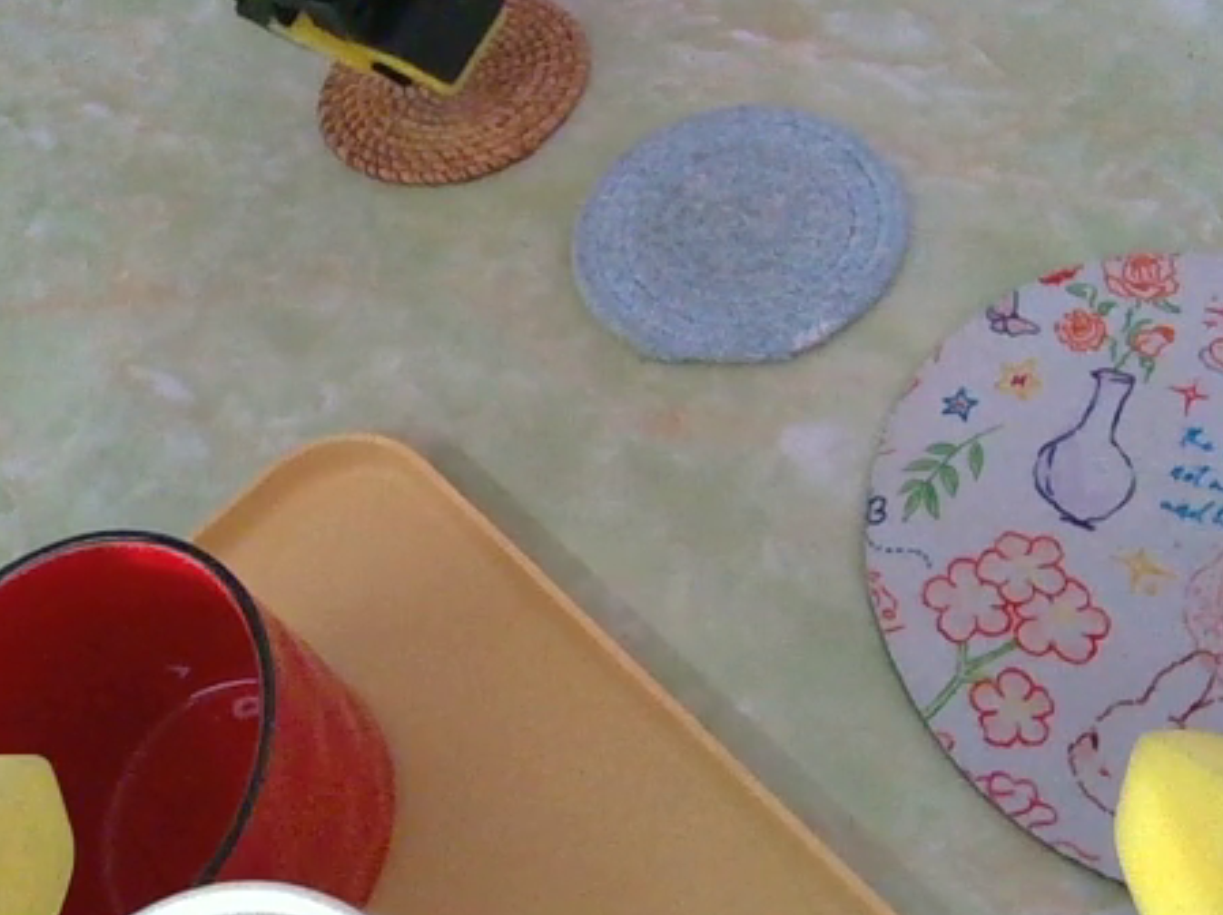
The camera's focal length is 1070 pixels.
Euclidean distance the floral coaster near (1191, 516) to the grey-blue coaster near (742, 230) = 153 mm
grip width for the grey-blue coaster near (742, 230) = 107 mm
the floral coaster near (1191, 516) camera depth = 272 mm
